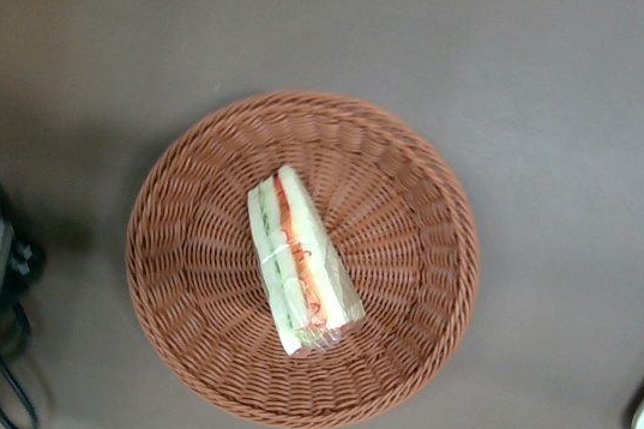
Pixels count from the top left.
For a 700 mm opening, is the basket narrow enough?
Yes
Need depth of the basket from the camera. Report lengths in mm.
429 mm
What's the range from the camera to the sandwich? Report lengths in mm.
341 mm
